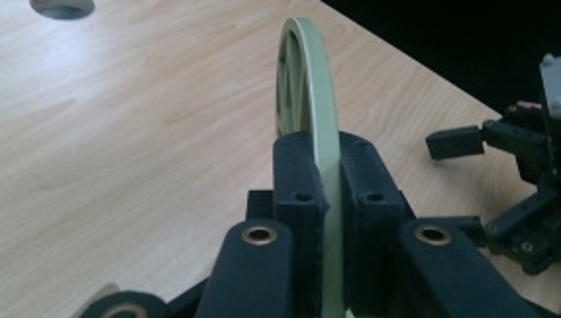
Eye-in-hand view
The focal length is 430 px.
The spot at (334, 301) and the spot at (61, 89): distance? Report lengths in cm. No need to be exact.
27cm
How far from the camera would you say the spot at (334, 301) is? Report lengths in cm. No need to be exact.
8cm
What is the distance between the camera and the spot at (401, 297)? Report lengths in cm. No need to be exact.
8cm
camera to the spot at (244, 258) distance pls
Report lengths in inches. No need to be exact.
3in
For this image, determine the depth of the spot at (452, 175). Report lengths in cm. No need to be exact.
35cm
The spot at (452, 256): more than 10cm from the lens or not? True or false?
False
